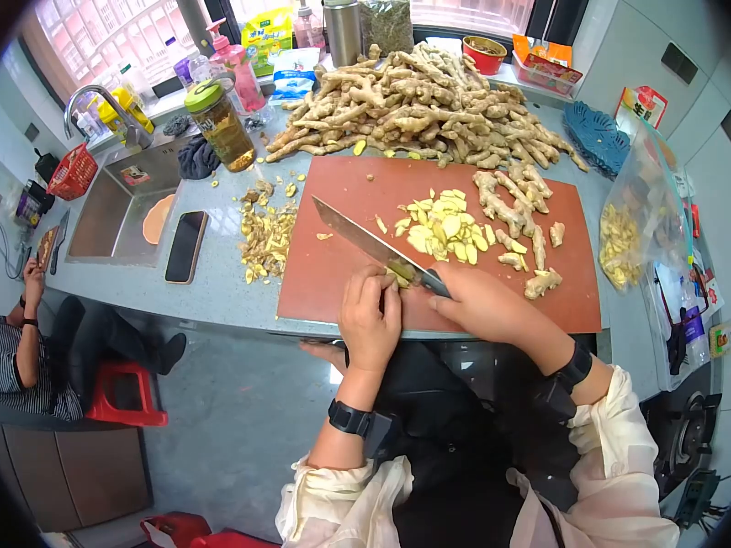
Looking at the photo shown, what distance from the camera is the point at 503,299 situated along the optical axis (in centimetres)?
26.1

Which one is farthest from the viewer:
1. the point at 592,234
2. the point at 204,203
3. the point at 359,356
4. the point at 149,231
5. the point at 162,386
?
the point at 162,386

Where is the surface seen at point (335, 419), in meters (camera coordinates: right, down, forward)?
(-0.041, 0.192, 0.332)

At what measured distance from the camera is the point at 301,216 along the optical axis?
453mm

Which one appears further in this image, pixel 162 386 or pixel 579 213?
pixel 162 386

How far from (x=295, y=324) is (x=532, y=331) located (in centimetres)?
31.7

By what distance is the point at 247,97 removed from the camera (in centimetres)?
53.4

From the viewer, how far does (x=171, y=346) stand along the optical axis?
3.822 ft

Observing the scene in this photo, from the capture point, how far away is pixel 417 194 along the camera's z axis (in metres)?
0.444

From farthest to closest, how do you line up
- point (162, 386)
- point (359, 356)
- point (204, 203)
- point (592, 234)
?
point (162, 386)
point (204, 203)
point (592, 234)
point (359, 356)

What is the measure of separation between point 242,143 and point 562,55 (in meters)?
0.896

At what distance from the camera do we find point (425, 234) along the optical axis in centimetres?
41.4

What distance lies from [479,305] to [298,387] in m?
1.022

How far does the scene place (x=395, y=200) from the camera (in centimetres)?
44.3

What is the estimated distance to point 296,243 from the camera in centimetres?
43.8

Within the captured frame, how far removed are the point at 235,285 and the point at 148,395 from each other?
50.13 inches

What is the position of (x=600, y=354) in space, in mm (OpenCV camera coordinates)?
(434, 154, 367)

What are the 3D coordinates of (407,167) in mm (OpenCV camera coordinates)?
(73, -188, 466)

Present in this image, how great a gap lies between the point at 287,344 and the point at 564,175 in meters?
1.122

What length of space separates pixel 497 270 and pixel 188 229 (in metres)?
0.560

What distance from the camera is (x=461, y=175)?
452 millimetres

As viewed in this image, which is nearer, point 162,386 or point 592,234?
point 592,234

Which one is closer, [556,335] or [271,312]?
[556,335]
